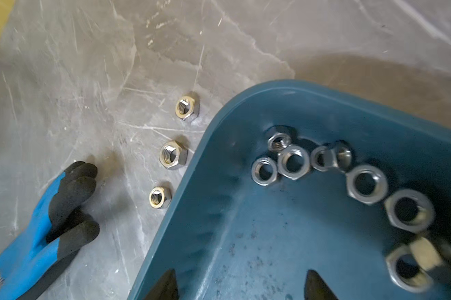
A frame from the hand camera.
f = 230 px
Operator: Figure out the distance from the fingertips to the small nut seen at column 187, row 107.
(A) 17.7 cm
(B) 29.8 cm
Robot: A
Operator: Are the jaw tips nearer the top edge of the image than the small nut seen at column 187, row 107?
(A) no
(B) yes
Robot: A
